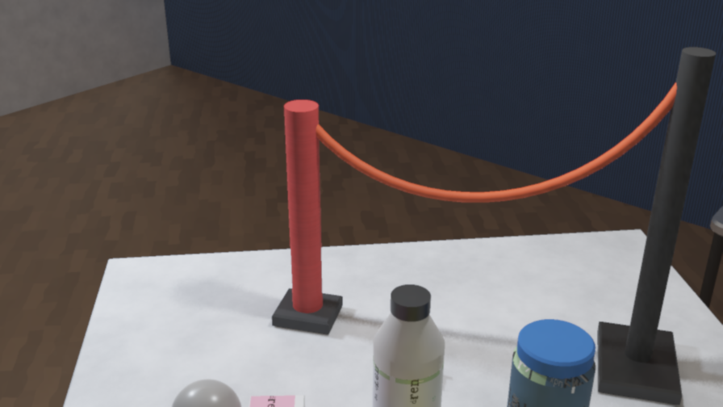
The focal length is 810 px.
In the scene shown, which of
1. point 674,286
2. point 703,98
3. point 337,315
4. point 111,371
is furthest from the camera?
point 674,286

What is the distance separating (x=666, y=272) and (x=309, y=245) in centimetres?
31.4

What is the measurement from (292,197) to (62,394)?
60.53 inches

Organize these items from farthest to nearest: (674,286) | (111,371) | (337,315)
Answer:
1. (674,286)
2. (337,315)
3. (111,371)

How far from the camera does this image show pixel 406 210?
9.509 feet

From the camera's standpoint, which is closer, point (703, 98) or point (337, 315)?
point (703, 98)

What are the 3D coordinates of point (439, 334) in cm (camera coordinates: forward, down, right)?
(60.7, 9.8, 5.8)

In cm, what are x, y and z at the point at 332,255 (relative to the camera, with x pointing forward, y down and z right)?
(91.2, 5.9, -3.2)

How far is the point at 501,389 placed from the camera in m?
0.712

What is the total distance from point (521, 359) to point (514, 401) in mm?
40

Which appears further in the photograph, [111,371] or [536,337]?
[111,371]

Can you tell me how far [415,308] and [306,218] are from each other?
0.626 ft

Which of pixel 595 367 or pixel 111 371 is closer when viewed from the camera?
pixel 595 367

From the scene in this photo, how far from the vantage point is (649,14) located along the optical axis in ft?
8.697

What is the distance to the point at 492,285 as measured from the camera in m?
0.859

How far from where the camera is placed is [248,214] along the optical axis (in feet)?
9.408

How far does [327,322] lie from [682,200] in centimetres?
33.7

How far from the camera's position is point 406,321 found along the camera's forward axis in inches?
23.24

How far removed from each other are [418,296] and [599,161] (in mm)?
193

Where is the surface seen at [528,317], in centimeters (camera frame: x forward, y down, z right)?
(80.8, 11.4, 16.7)

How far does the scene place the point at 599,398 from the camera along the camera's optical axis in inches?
27.63

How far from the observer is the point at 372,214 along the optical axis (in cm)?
287.0

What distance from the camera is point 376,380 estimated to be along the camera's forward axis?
61.7 centimetres
